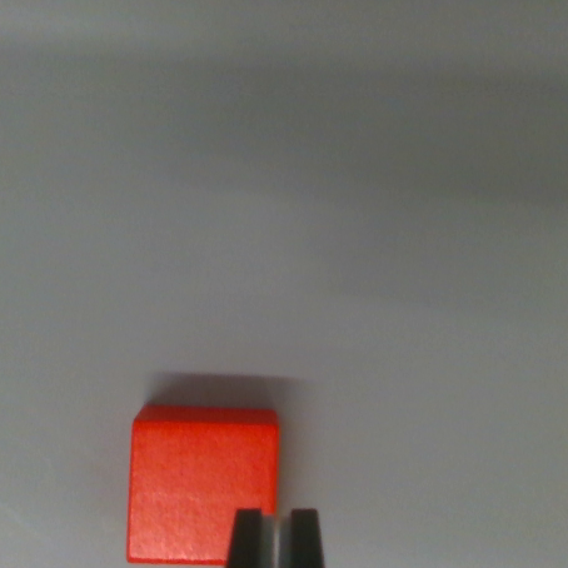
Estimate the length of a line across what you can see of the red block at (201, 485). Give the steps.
Real span ≈ 4.4 cm
Edge pixels: (130, 483), (275, 489)
Span in the image = √((275 − 130)² + (489 − 483)²) = 145 px
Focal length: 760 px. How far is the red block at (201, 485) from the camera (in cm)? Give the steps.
Distance from the camera = focal length × real span / span in the image = 760 × 4.4 / 145 = 23.1 cm
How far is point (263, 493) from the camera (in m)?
0.23
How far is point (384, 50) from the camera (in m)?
0.24
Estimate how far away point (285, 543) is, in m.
0.13
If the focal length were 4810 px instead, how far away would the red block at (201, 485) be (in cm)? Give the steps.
Distance from the camera = focal length × real span / span in the image = 4810 × 4.4 / 145 = 146.0 cm
